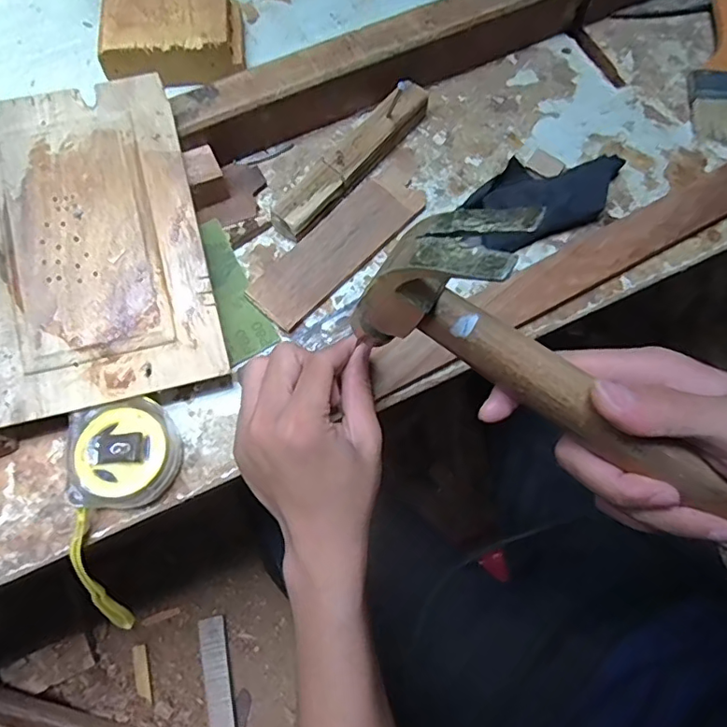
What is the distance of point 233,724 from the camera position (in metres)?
0.905

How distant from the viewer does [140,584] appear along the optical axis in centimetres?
97.9

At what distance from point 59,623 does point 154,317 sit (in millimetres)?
879

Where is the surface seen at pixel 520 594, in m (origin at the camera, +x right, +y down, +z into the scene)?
(0.150, 0.222, 0.512)

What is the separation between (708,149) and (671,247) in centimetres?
10.1

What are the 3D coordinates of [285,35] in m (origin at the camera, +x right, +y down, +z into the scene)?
(-0.070, -0.292, 0.486)

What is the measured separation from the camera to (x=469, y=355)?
0.817 feet

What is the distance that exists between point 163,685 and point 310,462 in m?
0.897

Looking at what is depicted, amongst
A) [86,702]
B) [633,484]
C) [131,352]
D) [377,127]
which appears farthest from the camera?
[86,702]

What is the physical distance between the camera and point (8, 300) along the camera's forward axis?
336 millimetres

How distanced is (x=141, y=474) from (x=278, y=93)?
0.287 meters

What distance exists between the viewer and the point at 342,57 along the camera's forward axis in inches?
16.13

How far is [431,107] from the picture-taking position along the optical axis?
0.451m

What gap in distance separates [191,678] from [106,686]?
0.145m

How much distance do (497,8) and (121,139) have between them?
30.0 centimetres

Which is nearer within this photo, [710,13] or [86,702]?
[710,13]

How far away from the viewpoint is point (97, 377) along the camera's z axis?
33.2 cm

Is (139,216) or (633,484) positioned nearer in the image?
(633,484)

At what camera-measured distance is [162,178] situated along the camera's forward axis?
1.192ft

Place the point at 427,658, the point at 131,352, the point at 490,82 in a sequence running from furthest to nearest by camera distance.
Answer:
the point at 427,658, the point at 490,82, the point at 131,352

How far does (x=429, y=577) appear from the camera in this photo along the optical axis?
540 millimetres

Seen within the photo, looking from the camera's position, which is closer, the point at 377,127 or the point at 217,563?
the point at 377,127

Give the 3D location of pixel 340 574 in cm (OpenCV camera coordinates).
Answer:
(-1.4, 12.5, 31.4)
